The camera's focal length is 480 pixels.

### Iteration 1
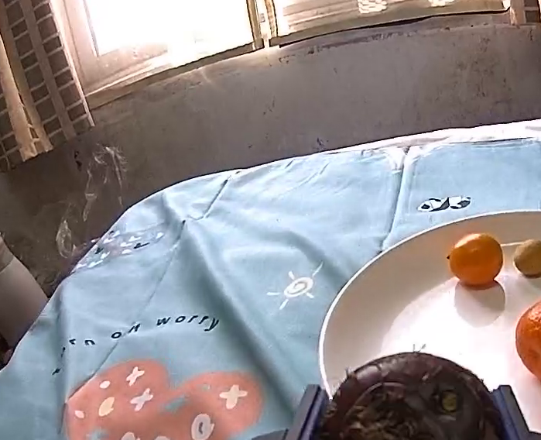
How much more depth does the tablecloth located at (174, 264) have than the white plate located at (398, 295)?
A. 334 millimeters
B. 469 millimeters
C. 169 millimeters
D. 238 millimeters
C. 169 millimeters
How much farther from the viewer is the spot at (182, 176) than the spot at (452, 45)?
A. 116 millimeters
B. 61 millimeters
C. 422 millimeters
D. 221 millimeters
D. 221 millimeters
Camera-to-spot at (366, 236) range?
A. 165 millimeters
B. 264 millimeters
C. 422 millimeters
C. 422 millimeters

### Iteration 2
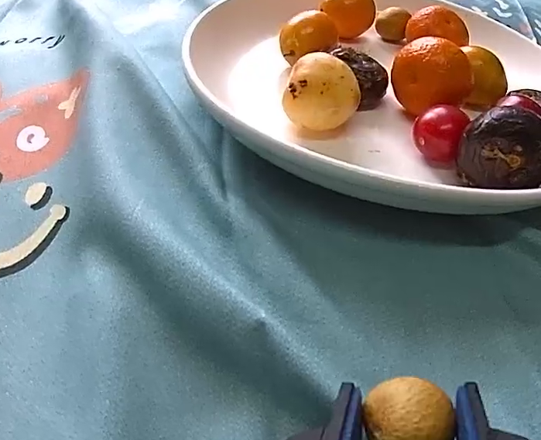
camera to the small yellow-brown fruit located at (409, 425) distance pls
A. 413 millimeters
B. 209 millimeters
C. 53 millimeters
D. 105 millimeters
D. 105 millimeters
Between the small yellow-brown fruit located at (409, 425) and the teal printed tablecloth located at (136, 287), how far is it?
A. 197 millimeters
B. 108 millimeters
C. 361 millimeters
B. 108 millimeters
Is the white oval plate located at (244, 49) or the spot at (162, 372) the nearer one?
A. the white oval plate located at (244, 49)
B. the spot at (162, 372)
B. the spot at (162, 372)
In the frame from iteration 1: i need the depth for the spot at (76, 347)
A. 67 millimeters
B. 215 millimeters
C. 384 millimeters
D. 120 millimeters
C. 384 millimeters
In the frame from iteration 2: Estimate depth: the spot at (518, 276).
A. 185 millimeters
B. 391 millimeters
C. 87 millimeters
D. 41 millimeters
A. 185 millimeters
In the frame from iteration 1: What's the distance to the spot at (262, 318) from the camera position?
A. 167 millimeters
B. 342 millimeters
B. 342 millimeters
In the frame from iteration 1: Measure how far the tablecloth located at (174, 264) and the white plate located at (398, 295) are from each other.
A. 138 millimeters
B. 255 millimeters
B. 255 millimeters
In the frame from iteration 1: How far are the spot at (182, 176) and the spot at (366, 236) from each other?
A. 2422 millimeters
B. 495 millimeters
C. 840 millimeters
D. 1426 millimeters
C. 840 millimeters
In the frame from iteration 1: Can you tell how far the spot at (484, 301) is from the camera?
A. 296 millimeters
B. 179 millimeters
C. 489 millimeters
A. 296 millimeters
